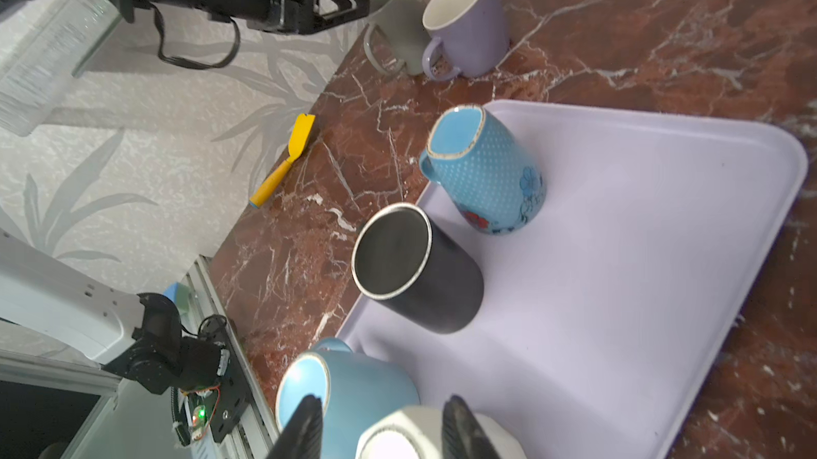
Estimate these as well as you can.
**Swinging the camera to the left, is the lilac tray near (618,285) lost from view earlier or later than the middle of the current shot?**
earlier

**Cropping slivers off the image's lower edge, which object is lost sooner, the black mug near (415,272) or the lavender mug near (463,19)?**
the black mug

**Suppose the black mug near (415,272) were placed in the lavender mug near (463,19)'s spot. Would it appear larger in the camera image than it does now?**
no

